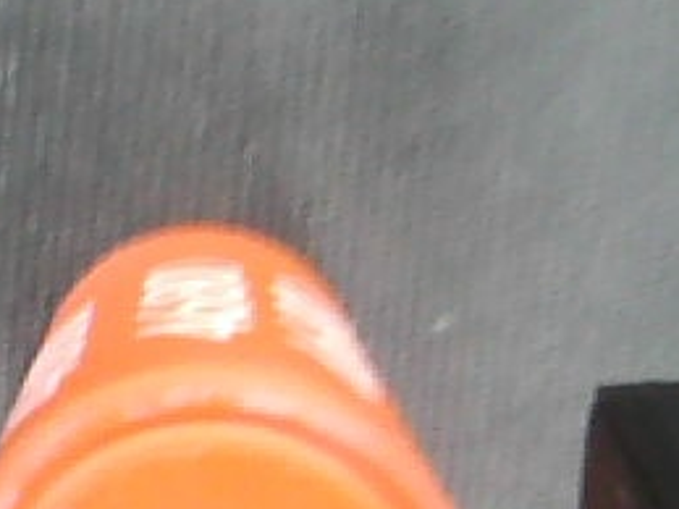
Are the camera and pixel (659, 442) separated by more than 30 cm?
no
Are the camera and pixel (355, 261) separated by more than 40 cm?
no
Are the camera and pixel (158, 350) separated by more than 7.4 cm?
yes
Are the camera and pixel (200, 507) separated by more than 20 cm?
no
Are the camera and pixel (300, 245) separated by more than 8.4 cm?
yes
Are the camera and pixel (100, 232) separated by more than 30 cm?
no
